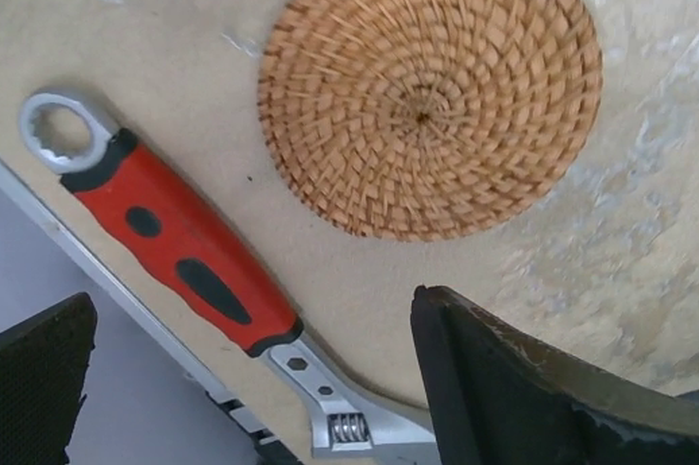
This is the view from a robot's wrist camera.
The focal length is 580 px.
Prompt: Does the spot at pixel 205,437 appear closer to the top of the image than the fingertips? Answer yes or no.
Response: no

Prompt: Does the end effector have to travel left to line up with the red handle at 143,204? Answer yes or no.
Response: yes

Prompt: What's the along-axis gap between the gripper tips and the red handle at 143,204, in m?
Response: 0.056

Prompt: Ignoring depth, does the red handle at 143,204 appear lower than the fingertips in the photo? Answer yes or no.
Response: no

